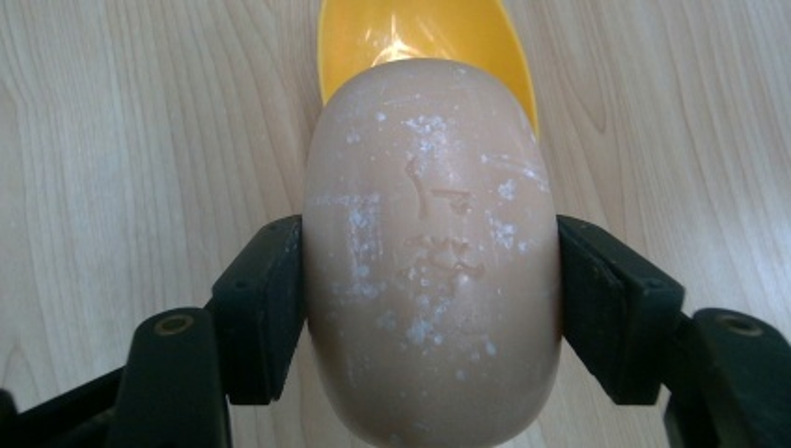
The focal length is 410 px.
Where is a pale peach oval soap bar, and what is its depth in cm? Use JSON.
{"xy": [431, 256], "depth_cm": 6.8}
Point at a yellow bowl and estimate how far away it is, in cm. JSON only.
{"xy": [374, 32], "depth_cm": 16.7}
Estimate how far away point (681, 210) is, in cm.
20.6
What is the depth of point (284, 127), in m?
0.19
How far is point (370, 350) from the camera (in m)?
0.07
